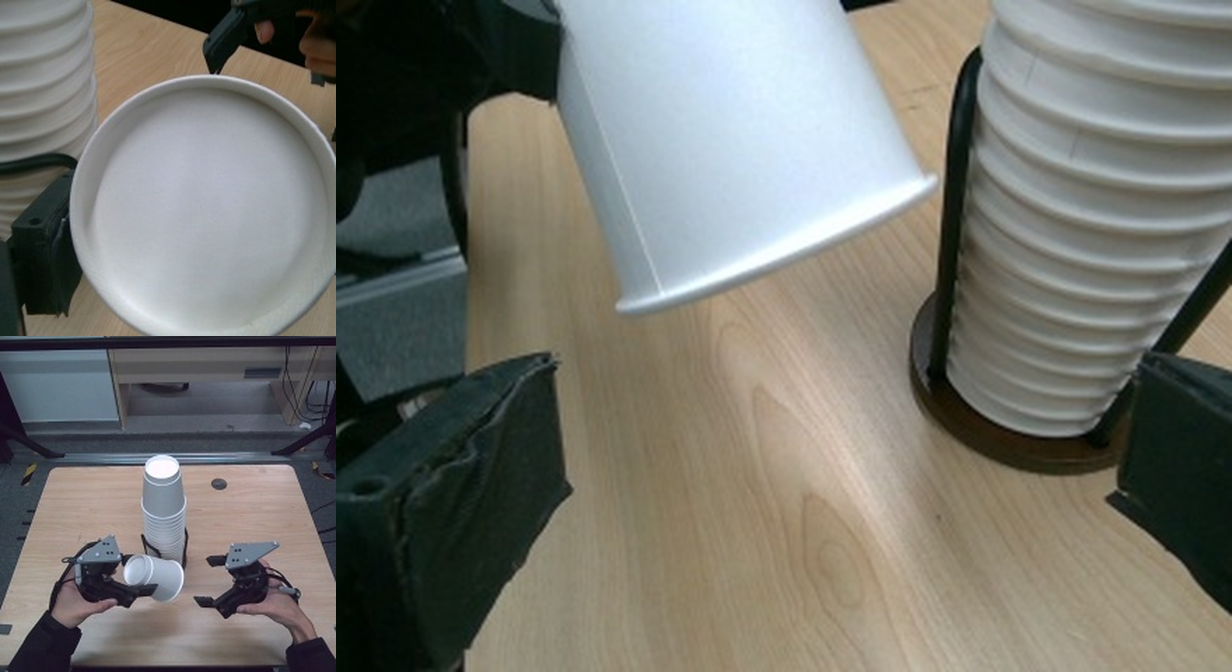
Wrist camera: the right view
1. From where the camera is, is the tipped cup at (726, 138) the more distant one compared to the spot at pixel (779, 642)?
No.
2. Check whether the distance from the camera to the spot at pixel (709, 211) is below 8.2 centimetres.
No.
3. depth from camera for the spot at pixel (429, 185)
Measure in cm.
134.1 centimetres.
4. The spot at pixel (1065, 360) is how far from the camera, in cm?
19.5 centimetres.
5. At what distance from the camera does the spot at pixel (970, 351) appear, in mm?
222 millimetres.
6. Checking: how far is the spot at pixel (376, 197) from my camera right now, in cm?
133.1 centimetres.
